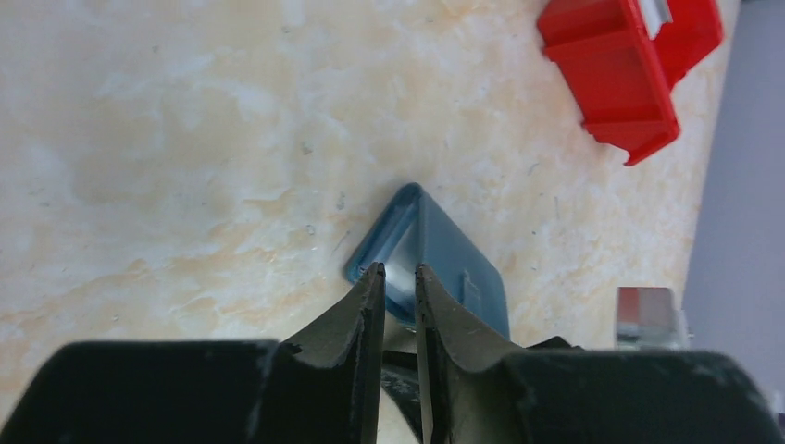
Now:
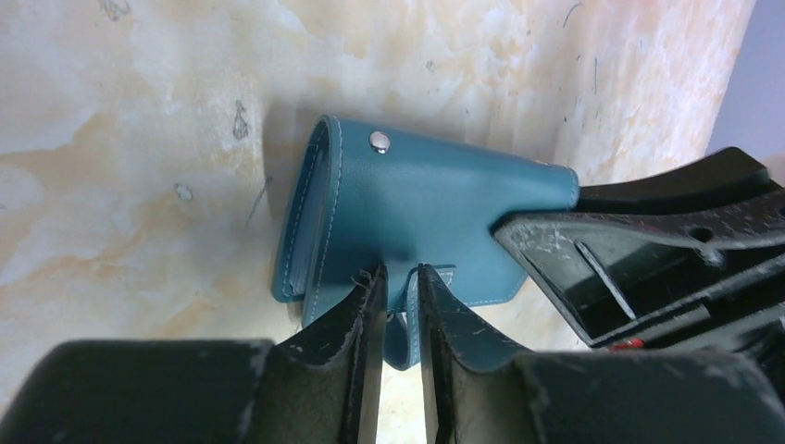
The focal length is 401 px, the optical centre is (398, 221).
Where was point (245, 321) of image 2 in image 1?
[320, 309]
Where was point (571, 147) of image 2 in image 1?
[541, 253]
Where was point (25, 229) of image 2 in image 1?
[250, 231]
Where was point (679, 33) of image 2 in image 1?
[630, 188]
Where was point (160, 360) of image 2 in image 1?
on the gripper
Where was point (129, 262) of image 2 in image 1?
[280, 257]
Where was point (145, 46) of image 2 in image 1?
[312, 165]
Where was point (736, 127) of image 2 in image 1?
[711, 267]
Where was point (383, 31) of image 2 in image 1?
[415, 168]
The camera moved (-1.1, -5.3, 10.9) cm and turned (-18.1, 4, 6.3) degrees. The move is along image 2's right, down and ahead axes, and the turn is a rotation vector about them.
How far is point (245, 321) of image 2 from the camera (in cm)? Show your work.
Match in image 1: (320, 309)
Lens distortion: small
Corrected for the turn = (320, 309) rotated by (18.1, -4, -6.3) degrees = (296, 191)
Disparity in y = 191 - 321 = -130 px
Pixels from centre = 191 - 221 = -30 px
Depth = (focal length · move down - pixels from centre · move ahead) / disparity = (401 · (-5.3) - (-30) · 10.9) / (-130) = (-2125.3 - (-327)) / (-130) = -1798.3 / (-130) = 13.8 cm
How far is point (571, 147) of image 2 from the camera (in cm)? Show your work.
Match in image 1: (541, 253)
Lens distortion: small
Corrected for the turn = (541, 253) rotated by (18.1, -4, -6.3) degrees = (509, 111)
Disparity in x = 509 - 571 = -62 px
Pixels from centre = 509 - 398 = 111 px
Depth = (focal length · move right - pixels from centre · move ahead) / disparity = (401 · (-1.1) - 111 · 10.9) / (-62) = (-441.1 - 1209.9) / (-62) = -1651 / (-62) = 26.6 cm
